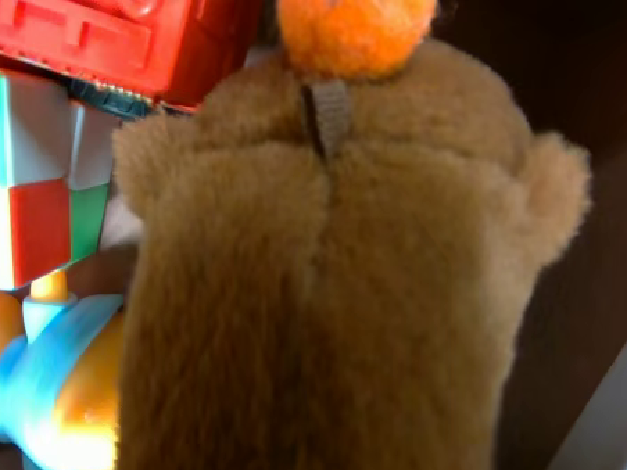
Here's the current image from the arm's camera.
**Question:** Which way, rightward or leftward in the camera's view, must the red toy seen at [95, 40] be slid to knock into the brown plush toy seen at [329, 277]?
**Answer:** rightward

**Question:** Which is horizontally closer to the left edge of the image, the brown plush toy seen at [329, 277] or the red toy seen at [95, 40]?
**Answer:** the red toy

